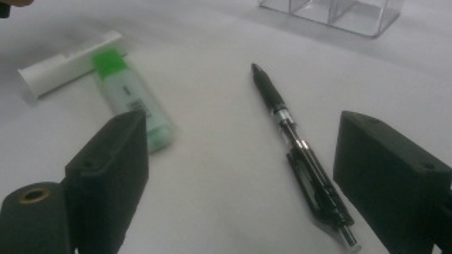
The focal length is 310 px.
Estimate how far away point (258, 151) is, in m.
0.19
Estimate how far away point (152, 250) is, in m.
0.15
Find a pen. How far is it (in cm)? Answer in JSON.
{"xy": [289, 131], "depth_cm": 18.7}
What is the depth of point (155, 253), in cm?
15.2
